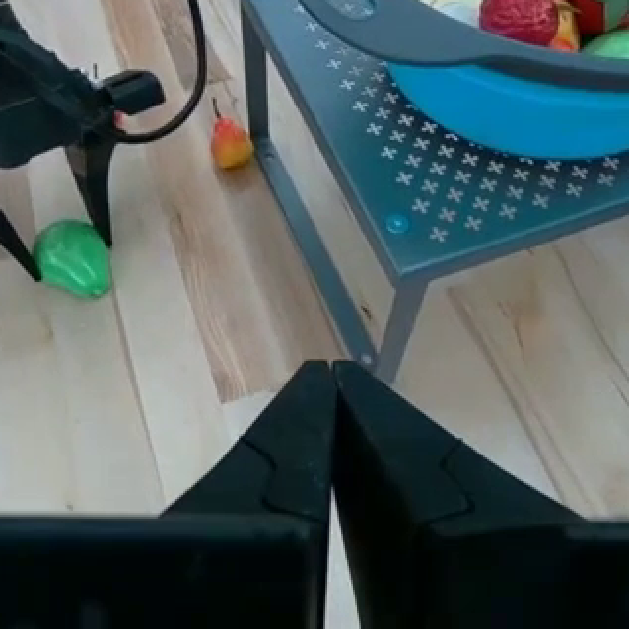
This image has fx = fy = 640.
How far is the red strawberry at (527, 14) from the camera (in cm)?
25.6
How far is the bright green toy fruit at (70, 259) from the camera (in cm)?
40.1
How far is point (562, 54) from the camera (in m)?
0.20
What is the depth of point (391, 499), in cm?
6.8
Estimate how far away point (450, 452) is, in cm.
7.1
